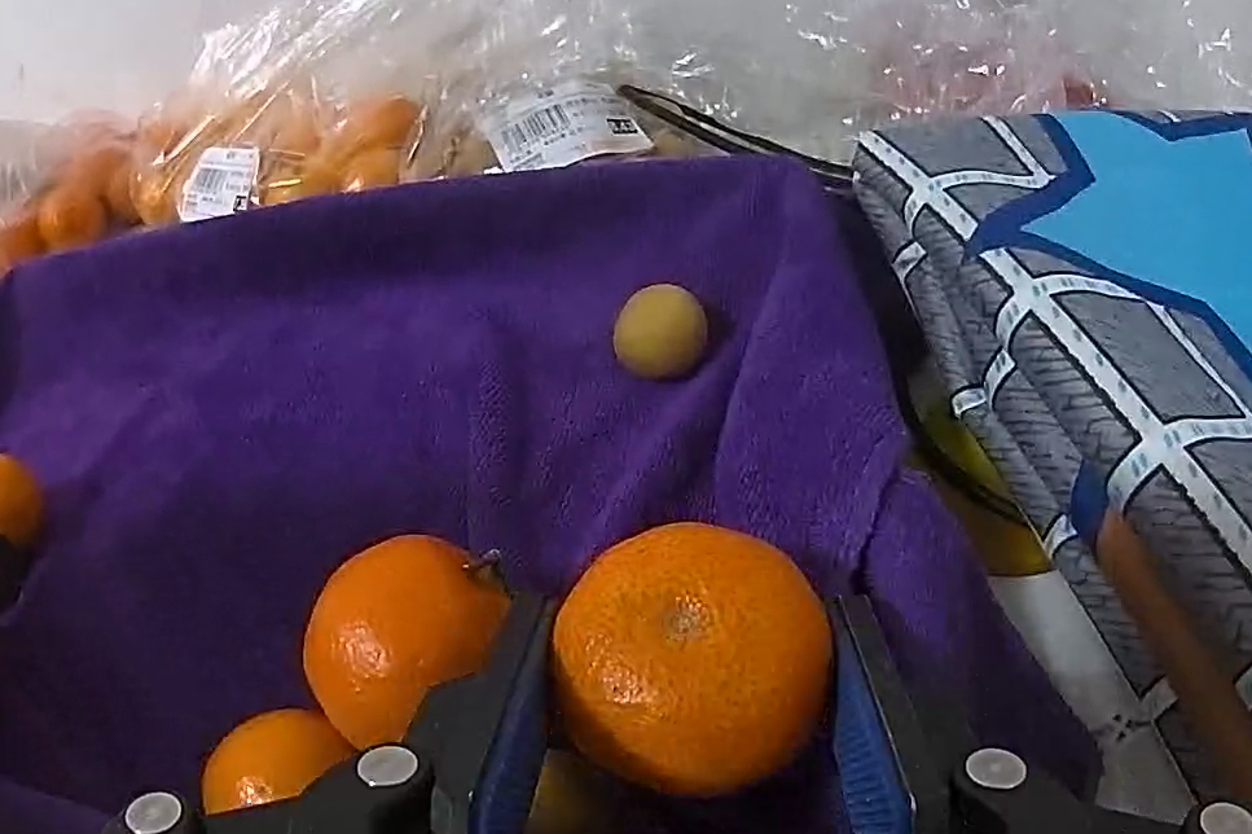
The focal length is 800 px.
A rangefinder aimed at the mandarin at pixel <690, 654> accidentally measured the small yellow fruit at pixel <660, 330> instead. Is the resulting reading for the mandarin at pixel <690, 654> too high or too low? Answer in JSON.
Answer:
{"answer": "too high"}
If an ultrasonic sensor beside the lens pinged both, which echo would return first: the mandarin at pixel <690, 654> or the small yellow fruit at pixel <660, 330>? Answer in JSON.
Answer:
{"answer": "the mandarin"}
